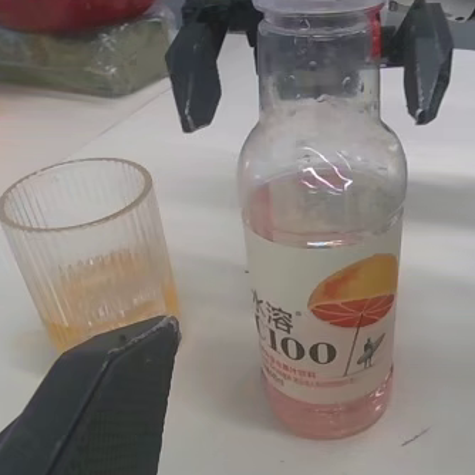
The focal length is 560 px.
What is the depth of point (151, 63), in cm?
63.1
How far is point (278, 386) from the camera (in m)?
0.250
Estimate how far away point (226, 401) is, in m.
0.271
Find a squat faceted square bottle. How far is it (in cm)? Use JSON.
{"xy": [323, 168], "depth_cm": 19.4}
